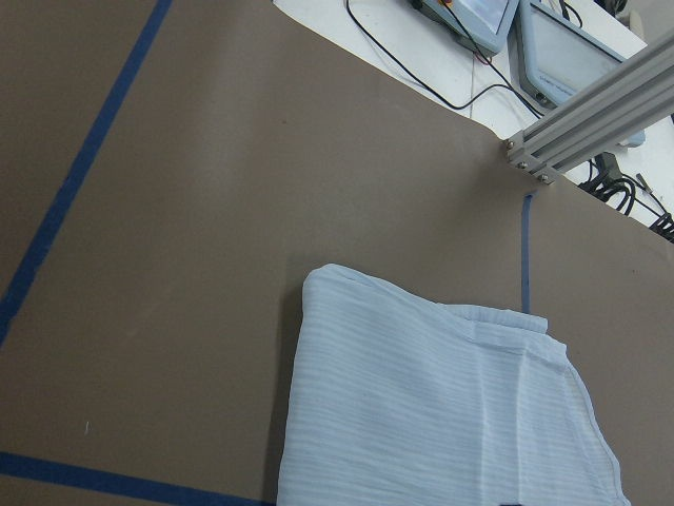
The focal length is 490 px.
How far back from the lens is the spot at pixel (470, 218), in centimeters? 48.1 centimeters
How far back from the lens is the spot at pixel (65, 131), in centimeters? 31.8 centimeters
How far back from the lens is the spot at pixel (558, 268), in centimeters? 52.4 centimeters
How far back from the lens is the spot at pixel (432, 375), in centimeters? 39.2 centimeters
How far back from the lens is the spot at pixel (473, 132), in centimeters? 53.1 centimeters
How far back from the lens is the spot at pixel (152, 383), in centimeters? 29.2 centimeters
